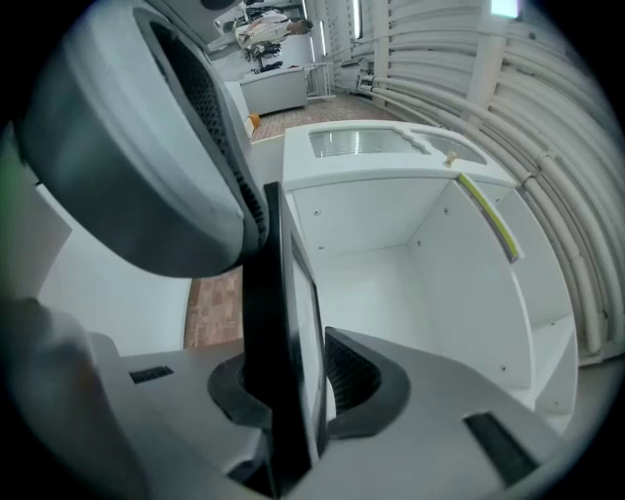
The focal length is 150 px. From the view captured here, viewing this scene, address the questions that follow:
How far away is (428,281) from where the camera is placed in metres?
0.33

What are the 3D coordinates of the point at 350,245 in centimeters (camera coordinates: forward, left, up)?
(38.6, -9.5, 2.0)

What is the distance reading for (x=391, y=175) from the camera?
0.666 ft

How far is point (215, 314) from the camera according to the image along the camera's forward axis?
444mm

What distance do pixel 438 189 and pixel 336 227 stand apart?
9.00 inches

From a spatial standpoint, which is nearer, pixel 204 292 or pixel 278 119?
pixel 204 292

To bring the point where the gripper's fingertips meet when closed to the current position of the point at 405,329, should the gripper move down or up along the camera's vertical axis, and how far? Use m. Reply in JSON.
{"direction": "down", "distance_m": 0.136}

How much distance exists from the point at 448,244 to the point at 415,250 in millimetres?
123

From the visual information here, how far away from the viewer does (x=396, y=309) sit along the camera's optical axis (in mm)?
336

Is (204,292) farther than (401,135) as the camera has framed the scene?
Yes

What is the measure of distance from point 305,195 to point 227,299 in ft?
1.51

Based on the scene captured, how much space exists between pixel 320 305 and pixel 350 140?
403mm

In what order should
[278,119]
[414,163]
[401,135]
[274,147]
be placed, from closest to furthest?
[414,163]
[401,135]
[274,147]
[278,119]

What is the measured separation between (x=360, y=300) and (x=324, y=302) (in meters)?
0.09

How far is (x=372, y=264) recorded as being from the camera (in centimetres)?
40.1

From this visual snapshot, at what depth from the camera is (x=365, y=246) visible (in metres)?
0.41

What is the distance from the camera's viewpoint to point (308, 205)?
9.54 inches

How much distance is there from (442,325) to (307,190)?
16.95 inches

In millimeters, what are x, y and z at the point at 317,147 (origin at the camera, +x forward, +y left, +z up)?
(267, -7, 217)

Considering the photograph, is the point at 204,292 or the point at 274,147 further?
the point at 204,292

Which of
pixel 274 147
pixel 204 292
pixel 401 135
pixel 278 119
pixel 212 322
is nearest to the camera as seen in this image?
pixel 401 135

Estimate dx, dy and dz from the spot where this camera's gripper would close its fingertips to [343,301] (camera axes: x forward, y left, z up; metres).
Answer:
(0.260, -0.081, -0.071)

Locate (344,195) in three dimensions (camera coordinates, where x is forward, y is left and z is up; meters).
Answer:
(0.234, -0.049, 0.096)

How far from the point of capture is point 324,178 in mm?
202

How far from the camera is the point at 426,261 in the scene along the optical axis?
0.33 m

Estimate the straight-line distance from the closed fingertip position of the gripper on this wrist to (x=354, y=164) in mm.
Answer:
226

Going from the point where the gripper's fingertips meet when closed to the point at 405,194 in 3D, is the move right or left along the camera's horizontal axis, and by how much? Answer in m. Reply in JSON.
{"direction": "right", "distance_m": 0.178}
